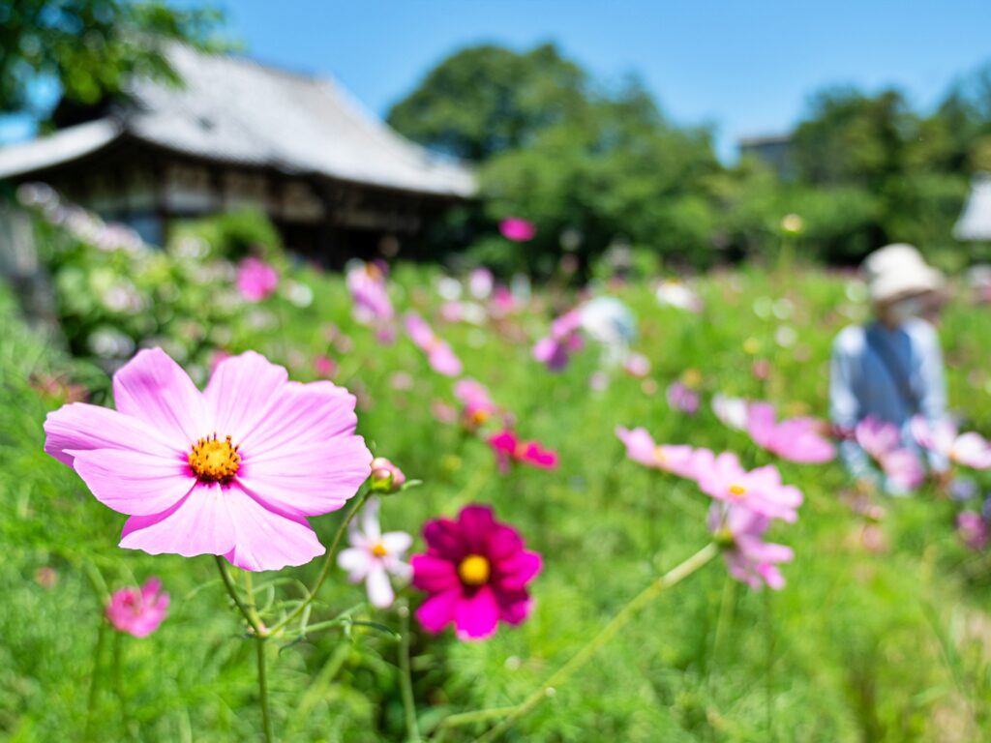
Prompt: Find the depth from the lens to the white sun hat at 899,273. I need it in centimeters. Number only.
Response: 365.8

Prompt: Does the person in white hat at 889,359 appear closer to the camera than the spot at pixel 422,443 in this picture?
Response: No.

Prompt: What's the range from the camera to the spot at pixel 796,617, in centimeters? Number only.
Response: 214.9

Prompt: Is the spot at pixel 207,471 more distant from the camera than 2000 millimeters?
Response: No.

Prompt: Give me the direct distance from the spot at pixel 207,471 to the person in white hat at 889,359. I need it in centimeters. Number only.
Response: 340.7

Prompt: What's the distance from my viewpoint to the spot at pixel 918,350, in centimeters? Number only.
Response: 383.2

